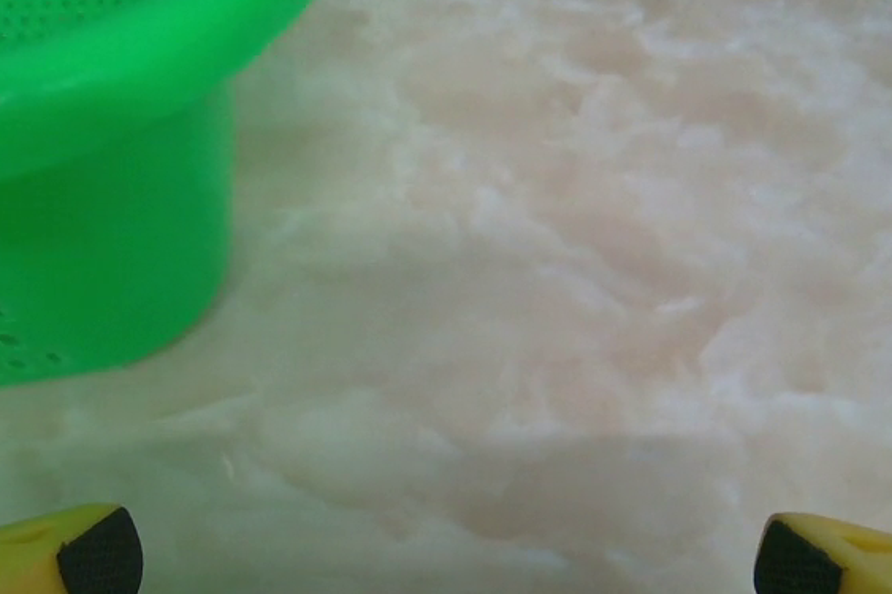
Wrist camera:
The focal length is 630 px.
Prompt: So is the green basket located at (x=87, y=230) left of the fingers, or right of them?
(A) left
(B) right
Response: (A)

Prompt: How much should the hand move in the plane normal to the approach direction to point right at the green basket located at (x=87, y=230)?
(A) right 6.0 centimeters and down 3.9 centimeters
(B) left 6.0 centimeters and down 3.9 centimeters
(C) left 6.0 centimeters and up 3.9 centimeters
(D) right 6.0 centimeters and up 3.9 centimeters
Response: (C)

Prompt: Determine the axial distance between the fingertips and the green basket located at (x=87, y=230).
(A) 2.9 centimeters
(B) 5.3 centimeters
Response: (A)

